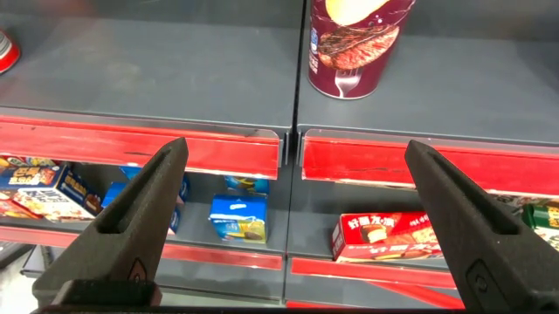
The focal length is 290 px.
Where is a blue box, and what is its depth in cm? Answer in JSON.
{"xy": [238, 214], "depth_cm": 47.9}
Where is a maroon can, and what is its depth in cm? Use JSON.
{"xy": [355, 25], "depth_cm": 19.3}
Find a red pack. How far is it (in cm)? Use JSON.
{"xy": [376, 235], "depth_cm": 47.0}
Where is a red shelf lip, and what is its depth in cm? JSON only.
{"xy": [224, 153], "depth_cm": 24.2}
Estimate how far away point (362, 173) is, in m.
0.236
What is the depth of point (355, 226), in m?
0.479
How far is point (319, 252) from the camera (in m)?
0.561
